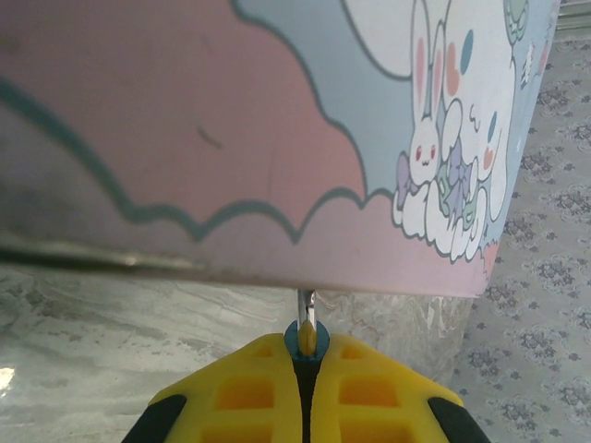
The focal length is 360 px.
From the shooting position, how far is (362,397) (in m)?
0.072

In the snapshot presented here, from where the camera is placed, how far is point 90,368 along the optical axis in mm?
101

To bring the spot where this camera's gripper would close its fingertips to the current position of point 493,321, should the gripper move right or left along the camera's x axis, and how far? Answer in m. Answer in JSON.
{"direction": "right", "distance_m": 0.325}

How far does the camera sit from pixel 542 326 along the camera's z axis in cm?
56.8

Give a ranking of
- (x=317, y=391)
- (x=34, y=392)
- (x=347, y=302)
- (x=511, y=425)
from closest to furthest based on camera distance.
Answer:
(x=317, y=391) < (x=34, y=392) < (x=347, y=302) < (x=511, y=425)

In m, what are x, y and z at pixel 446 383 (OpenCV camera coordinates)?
(0.221, 0.243, 0.542)

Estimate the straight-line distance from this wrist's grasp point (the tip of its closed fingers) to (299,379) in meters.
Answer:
0.019

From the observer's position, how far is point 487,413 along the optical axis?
0.587 meters

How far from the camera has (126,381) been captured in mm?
111

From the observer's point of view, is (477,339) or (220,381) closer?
(220,381)

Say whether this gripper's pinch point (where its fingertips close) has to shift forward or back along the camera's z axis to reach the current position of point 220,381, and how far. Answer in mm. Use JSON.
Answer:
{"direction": "back", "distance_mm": 25}

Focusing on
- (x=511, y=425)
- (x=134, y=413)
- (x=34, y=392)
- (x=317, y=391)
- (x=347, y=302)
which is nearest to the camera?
(x=317, y=391)

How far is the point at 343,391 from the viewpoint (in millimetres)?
70

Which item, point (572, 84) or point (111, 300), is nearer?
point (111, 300)

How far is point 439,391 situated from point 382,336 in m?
0.228

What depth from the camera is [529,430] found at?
553 millimetres

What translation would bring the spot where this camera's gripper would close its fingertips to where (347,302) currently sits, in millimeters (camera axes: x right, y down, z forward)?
(28, 14, 127)

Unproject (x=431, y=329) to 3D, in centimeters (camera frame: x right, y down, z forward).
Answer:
(14.6, 11.8, 39.9)

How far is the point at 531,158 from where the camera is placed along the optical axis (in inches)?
24.29

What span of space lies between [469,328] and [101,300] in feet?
2.131

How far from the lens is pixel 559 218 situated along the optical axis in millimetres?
581

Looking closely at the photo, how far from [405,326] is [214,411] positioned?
292 mm

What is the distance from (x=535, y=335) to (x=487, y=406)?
14.1cm

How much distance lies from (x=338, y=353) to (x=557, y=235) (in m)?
0.643

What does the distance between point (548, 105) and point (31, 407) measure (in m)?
0.762

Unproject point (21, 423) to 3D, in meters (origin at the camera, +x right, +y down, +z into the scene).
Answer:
(-0.070, 0.050, 0.090)

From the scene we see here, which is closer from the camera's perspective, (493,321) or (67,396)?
(67,396)
